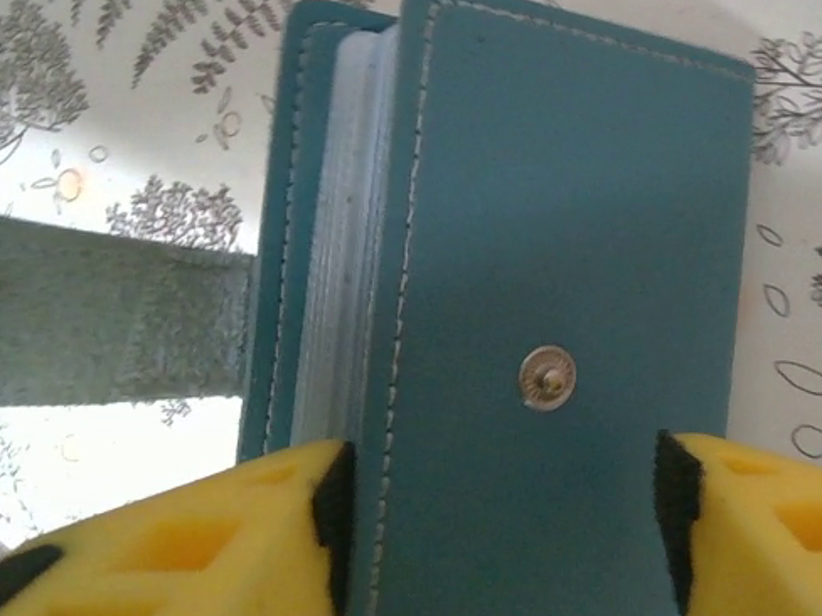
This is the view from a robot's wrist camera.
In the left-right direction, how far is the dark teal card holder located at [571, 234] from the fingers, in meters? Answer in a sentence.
Centering the tool tip on the dark teal card holder located at [571, 234] calls for a sideways translation of 0.009m right.
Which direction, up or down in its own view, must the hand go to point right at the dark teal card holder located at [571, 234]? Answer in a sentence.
To aim directly at the dark teal card holder located at [571, 234], the end effector must shift, in its own camera frame, up.
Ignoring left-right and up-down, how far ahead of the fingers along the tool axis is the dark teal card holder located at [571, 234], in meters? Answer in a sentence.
Projected onto the approach axis, the distance from the fingertips to the dark teal card holder located at [571, 234] comes to 0.015m.
